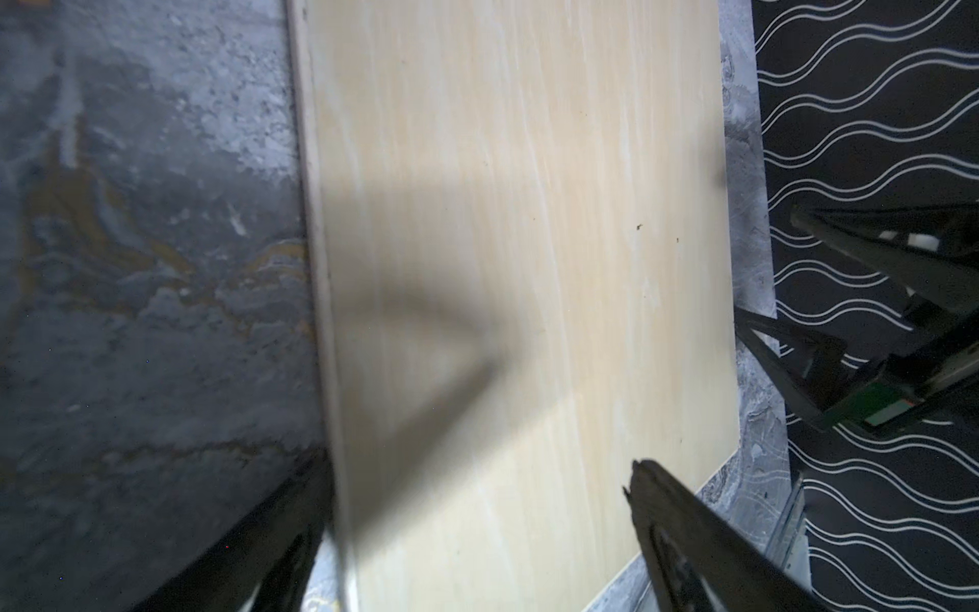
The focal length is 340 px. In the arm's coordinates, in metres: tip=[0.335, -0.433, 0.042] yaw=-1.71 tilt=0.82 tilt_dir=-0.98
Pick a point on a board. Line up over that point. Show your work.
Board: at (511, 130)
Spot straight below the gripper: (438, 453)
Error right in the picture ≈ 0.029 m
Error up in the picture ≈ 0.109 m
Picture right, in the arm's axes = (cos(yaw), sin(yaw)) = (cos(-1.71), sin(-1.71)) = (-0.139, -0.990)
Picture up, in the arm's axes = (-sin(yaw), cos(yaw)) = (0.990, -0.139)
Move = error right · picture right + error up · picture up = 0.029 · (-0.139, -0.990) + 0.109 · (0.990, -0.139) = (0.104, -0.044) m
Goal = tip + move = (0.335, -0.433) + (0.104, -0.044) = (0.439, -0.477) m
Distance to move = √(0.104² + (-0.044)²) = 0.113 m
Lined up already (within 0.02 m)? 0.113 ≥ 0.02, so no
